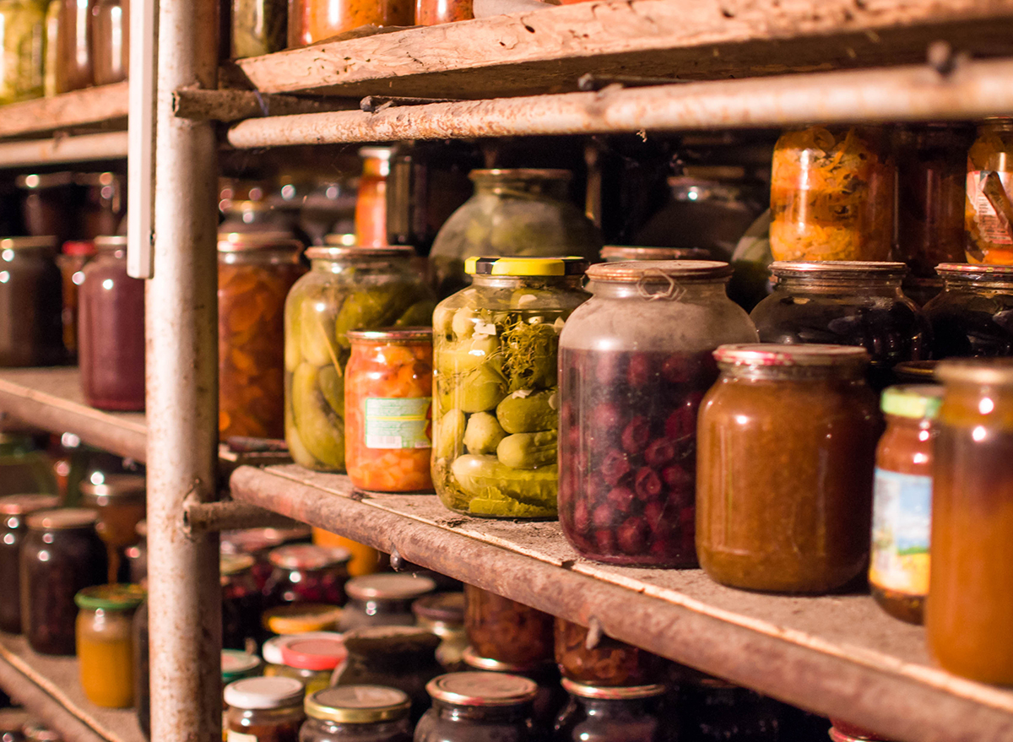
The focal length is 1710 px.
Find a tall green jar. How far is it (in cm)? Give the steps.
Location: (327, 343)
Edges: (293, 458), (376, 250)
Size in the image = √((376 - 293)² + (458 - 250)²) = 224 px
Physical size ≈ 22.9 cm
Distance = focal length · physical size / size in the image = 1710 · 22.9 / 224 = 174.8 cm
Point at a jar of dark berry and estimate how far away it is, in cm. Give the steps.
Location: (638, 407)
Edges: (611, 561), (663, 261)
Size in the image = √((663 - 611)² + (561 - 261)²) = 304 px
Physical size ≈ 23.9 cm
Distance = focal length · physical size / size in the image = 1710 · 23.9 / 304 = 134.4 cm
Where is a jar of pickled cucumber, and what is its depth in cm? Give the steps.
Location: (501, 385)
Edges: (485, 515), (517, 257)
Size in the image = √((517 - 485)² + (515 - 257)²) = 260 px
Physical size ≈ 22.6 cm
Distance = focal length · physical size / size in the image = 1710 · 22.6 / 260 = 148.6 cm
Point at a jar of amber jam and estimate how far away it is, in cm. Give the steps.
Location: (793, 473)
Edges: (777, 591), (795, 346)
Size in the image = √((795 - 777)² + (591 - 346)²) = 246 px
Physical size ≈ 17.9 cm
Distance = focal length · physical size / size in the image = 1710 · 17.9 / 246 = 124.4 cm
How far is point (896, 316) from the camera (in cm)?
137.1
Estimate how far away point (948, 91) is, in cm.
108.7
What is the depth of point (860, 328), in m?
1.363
